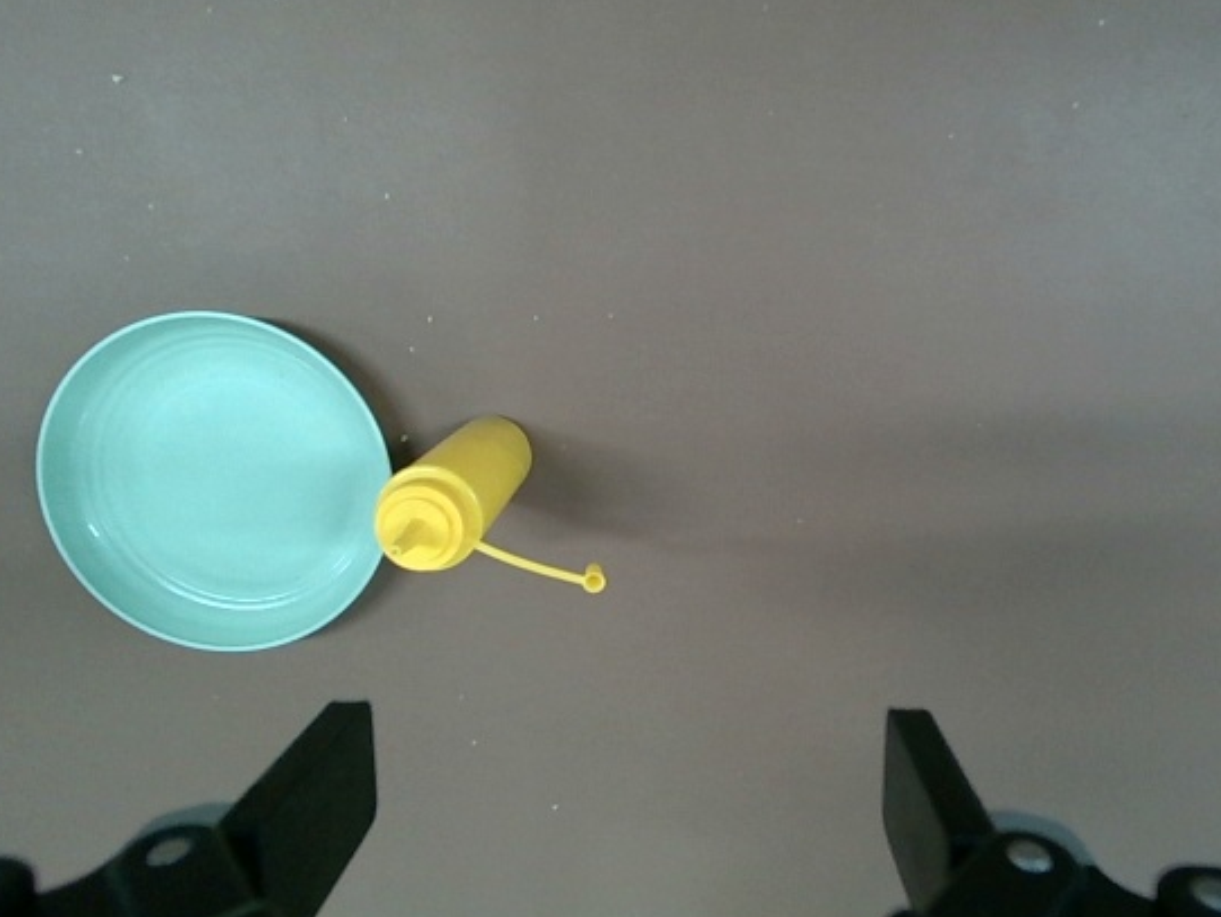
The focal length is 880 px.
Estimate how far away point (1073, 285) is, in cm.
50.9
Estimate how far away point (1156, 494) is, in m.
0.53
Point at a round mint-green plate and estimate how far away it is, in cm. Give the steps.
Position in the image: (217, 460)
Edge pixels: (193, 645), (229, 313)
Size in the image = sqrt((229 - 193)^2 + (645 - 313)^2) = 334 px
True size ≈ 19.7 cm
Distance from the camera = focal length * true size / size in the image = 880 * 19.7 / 334 = 51.9 cm
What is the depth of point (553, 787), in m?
0.56
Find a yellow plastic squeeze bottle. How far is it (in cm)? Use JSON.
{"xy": [435, 512], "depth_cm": 37.1}
